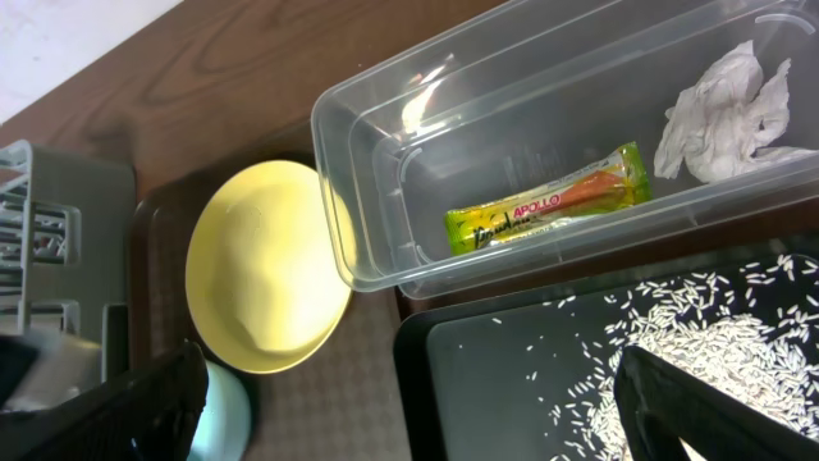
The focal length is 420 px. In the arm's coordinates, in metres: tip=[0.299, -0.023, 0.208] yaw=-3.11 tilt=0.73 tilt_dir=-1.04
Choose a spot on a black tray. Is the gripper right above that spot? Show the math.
Black tray: at (479, 418)
Spot straight below the gripper: (527, 334)
Offset right in the picture ≈ -0.036 m
Offset up in the picture ≈ -0.058 m
Picture right, in the arm's axes = (cos(yaw), sin(yaw)) = (cos(-3.11), sin(-3.11)) = (-1.000, -0.032)
Picture up, in the arm's axes = (-sin(yaw), cos(yaw)) = (0.032, -1.000)
Move = offset right · picture right + offset up · picture up = -0.036 · (-1.000, -0.032) + (-0.058) · (0.032, -1.000) = (0.034, 0.059) m
New position = tip + move = (0.299, -0.023) + (0.034, 0.059) = (0.333, 0.036) m
Length of the move = √(0.034² + 0.059²) = 0.068 m
Lined up (within 0.02 m)? 0.068 ≥ 0.02, so no
